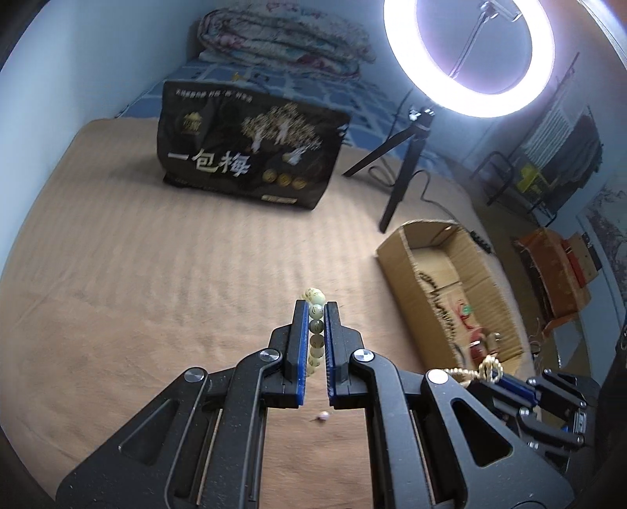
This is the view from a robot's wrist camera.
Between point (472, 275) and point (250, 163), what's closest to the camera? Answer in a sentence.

Point (250, 163) is closest.

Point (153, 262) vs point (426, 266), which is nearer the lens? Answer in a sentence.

The nearer one is point (153, 262).

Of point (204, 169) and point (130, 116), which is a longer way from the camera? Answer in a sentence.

My answer is point (130, 116).

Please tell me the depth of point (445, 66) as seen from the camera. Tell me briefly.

Around 8.1 in.

